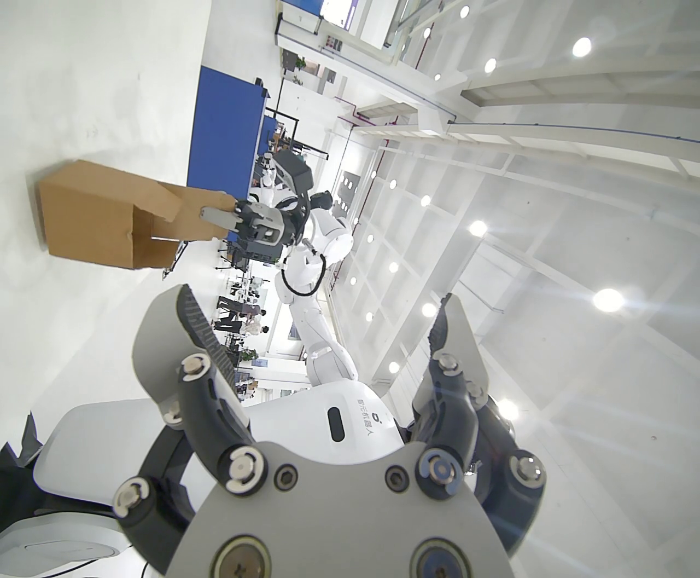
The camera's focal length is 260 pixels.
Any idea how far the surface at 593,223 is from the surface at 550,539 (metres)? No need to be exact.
approximately 4.2 metres
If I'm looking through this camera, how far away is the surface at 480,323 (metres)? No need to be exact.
approximately 4.5 metres
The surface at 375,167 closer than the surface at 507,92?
nope
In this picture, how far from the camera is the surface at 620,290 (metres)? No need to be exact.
approximately 3.0 metres
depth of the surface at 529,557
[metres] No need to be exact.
approximately 3.2 metres
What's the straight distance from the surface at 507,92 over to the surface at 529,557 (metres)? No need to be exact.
approximately 7.3 metres
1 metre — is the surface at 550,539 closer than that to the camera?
nope
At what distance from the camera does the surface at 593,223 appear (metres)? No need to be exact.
approximately 3.4 metres
